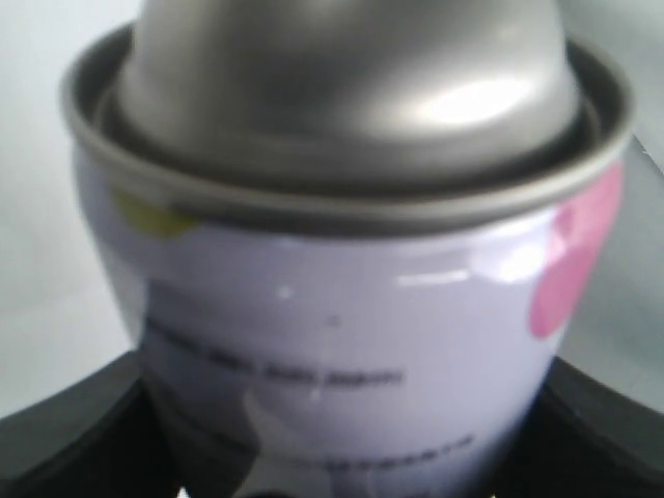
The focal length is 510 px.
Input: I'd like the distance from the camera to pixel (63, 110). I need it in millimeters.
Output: 206 millimeters
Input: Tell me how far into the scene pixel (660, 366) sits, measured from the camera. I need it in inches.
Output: 27.7 inches
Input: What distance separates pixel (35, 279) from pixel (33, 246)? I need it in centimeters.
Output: 1.2 centimeters
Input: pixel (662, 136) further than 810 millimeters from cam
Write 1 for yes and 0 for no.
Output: 0
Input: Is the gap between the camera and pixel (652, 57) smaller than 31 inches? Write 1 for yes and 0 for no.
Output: 1
